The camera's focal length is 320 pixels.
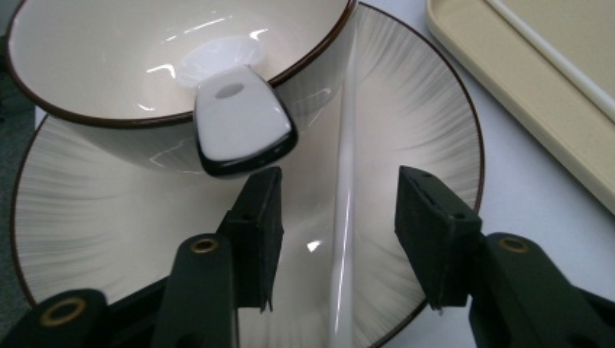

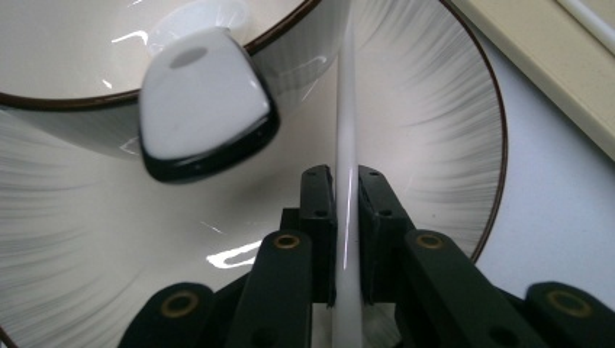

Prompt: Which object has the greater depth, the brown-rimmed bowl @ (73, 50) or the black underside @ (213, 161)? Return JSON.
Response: {"estimate": "brown-rimmed bowl"}

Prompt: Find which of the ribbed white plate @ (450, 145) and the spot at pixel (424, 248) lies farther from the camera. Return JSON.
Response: {"estimate": "ribbed white plate @ (450, 145)"}

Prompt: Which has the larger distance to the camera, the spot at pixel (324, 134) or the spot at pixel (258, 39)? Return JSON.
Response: {"estimate": "spot at pixel (324, 134)"}

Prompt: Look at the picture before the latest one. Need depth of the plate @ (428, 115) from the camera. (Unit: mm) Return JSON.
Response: {"estimate_mm": 139}

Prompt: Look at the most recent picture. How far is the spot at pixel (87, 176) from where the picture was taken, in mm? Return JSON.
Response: {"estimate_mm": 128}

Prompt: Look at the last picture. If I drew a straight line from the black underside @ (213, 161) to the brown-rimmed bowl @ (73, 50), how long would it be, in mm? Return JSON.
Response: {"estimate_mm": 108}

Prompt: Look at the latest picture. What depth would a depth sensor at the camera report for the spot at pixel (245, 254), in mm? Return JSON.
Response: {"estimate_mm": 113}

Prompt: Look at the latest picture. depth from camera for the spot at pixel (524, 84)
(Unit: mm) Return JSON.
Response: {"estimate_mm": 136}

